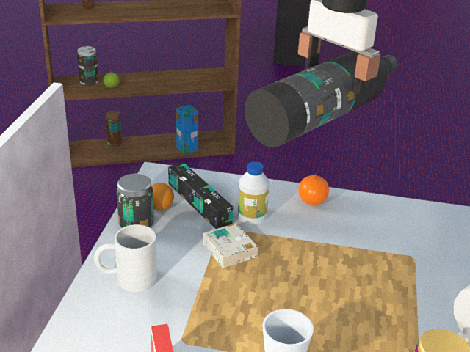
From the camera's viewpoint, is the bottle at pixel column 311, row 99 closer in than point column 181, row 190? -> yes
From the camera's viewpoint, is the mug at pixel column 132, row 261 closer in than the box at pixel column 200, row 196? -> yes
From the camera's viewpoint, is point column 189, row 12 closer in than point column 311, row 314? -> no
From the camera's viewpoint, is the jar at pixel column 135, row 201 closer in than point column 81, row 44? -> yes
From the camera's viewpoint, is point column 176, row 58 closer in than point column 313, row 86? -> no
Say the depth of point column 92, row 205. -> From the lens, point column 92, row 205 is about 8.6 feet away.
